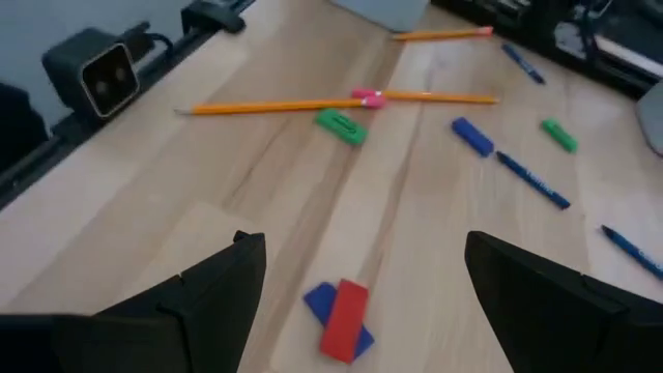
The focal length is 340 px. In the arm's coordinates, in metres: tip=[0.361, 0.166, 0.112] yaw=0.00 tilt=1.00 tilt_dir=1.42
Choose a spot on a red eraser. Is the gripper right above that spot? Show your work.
Red eraser: at (346, 319)
Going straight down, the gripper lands at: (304, 331)
Gap right in the image ≈ 0.023 m
Gap up in the image ≈ 0.006 m
Image right, in the arm's axes = (cos(yaw), sin(yaw)) = (cos(0.00), sin(0.00)) = (1.000, 0.000)
Image up, in the arm's axes = (-sin(yaw), cos(yaw)) = (0.000, 1.000)
Move = gap right × image right + gap up × image up = 0.023 × (1.000, 0.000) + 0.006 × (0.000, 1.000) = (0.023, 0.006) m
New position = tip + move = (0.361, 0.166) + (0.023, 0.006) = (0.384, 0.172) m
Distance to move = √(0.023² + 0.006²) = 0.024 m
Lined up (within 0.02 m)? 0.024 ≥ 0.02, so no
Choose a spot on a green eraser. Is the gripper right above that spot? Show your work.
Green eraser: at (346, 128)
Going straight down, the gripper lands at: (304, 331)
Gap right in the image ≈ 0.027 m
Gap up in the image ≈ 0.174 m
Image right, in the arm's axes = (cos(yaw), sin(yaw)) = (cos(0.00), sin(0.00)) = (1.000, 0.000)
Image up, in the arm's axes = (-sin(yaw), cos(yaw)) = (0.000, 1.000)
Move = gap right × image right + gap up × image up = 0.027 × (1.000, 0.000) + 0.174 × (0.000, 1.000) = (0.027, 0.174) m
New position = tip + move = (0.361, 0.166) + (0.027, 0.174) = (0.388, 0.340) m
Distance to move = √(0.027² + 0.174²) = 0.176 m
Lined up (within 0.02 m)? 0.176 ≥ 0.02, so no
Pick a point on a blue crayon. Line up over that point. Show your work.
Blue crayon: at (508, 161)
Going straight down, the gripper lands at: (304, 331)
Gap right in the image ≈ 0.202 m
Gap up in the image ≈ 0.175 m
Image right, in the arm's axes = (cos(yaw), sin(yaw)) = (cos(0.00), sin(0.00)) = (1.000, 0.000)
Image up, in the arm's axes = (-sin(yaw), cos(yaw)) = (0.000, 1.000)
Move = gap right × image right + gap up × image up = 0.202 × (1.000, 0.000) + 0.175 × (0.000, 1.000) = (0.202, 0.175) m
New position = tip + move = (0.361, 0.166) + (0.202, 0.175) = (0.563, 0.341) m
Distance to move = √(0.202² + 0.175²) = 0.267 m
Already lined up (within 0.02 m)? 0.267 ≥ 0.02, so no
